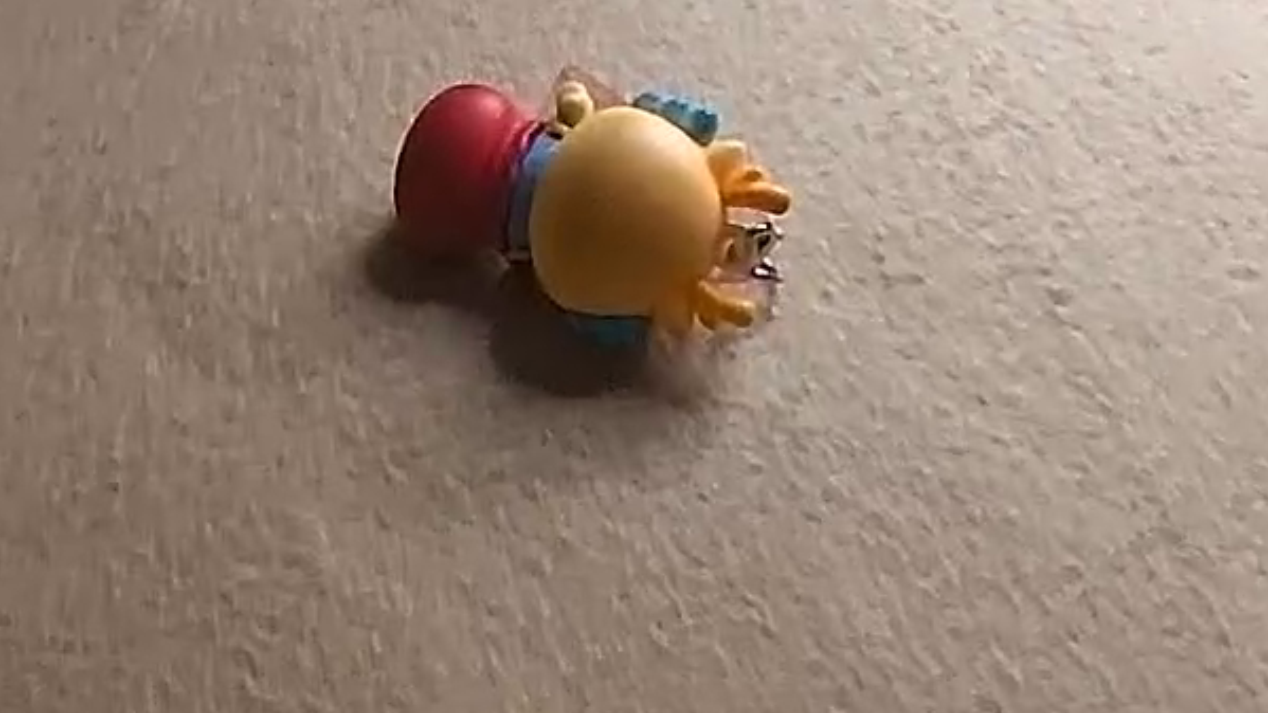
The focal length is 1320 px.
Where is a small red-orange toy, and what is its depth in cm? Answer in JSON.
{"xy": [625, 206], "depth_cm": 16.1}
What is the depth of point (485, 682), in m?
0.153
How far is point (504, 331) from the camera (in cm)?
17.5
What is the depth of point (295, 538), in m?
0.158
